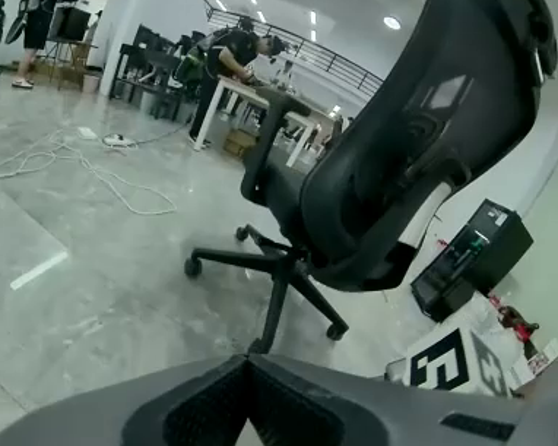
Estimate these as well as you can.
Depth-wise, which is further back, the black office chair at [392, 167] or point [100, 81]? point [100, 81]
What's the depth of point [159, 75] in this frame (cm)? 258.4 cm
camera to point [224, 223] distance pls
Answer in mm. 1180 mm
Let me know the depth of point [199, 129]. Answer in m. 2.307 m
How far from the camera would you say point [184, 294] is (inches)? 25.5 in
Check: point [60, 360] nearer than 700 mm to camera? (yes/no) yes
